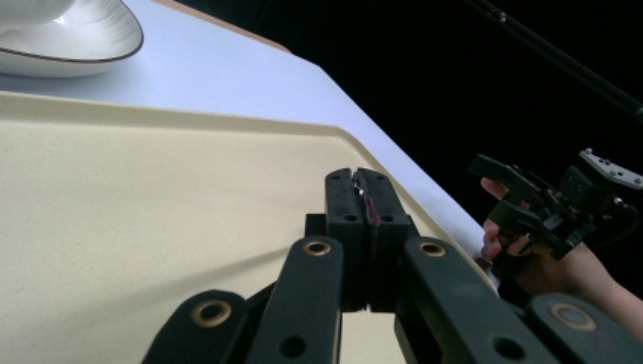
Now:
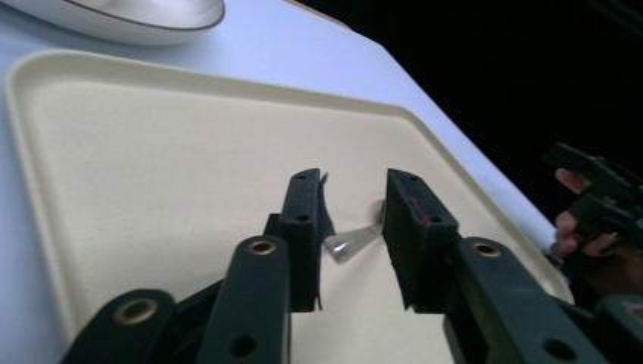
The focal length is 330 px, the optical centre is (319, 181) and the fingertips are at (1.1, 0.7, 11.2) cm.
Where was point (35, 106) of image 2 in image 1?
out of view
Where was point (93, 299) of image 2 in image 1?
out of view
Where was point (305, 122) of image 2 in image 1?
[235, 148]
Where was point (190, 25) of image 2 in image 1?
[104, 55]
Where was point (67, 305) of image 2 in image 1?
out of view
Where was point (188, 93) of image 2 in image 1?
[101, 126]
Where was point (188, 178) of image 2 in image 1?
[98, 217]
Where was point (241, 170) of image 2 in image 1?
[162, 204]
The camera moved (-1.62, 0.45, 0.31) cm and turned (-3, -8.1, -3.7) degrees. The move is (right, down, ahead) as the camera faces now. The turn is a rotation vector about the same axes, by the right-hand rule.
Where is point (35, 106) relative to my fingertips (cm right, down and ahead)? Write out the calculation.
Same point in image 1: out of view, so can't triangulate
Depth ≈ 13.5 cm
Right of the camera ≈ -11.8 cm
Down from the camera ≈ -3.1 cm
Offset = (right, down, depth) - fingertips = (-11.8, -3.1, 13.5) - (1.1, 0.7, 11.2) = (-12.9, -3.8, 2.3) cm
Between the fingers? no
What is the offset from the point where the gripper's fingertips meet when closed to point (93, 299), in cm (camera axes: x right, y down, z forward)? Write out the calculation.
Same point in image 1: out of view, so can't triangulate
Depth ≈ 10.5 cm
Right of the camera = (x - centre x) × depth / focal length = (93 - 319) × 10.5 / 330 = -7.2 cm
Down from the camera = (y - centre y) × depth / focal length = (299 - 181) × 10.5 / 330 = 3.8 cm
Offset = (right, down, depth) - fingertips = (-7.2, 3.8, 10.5) - (1.1, 0.7, 11.2) = (-8.3, 3.1, -0.7) cm
Between the fingers? no
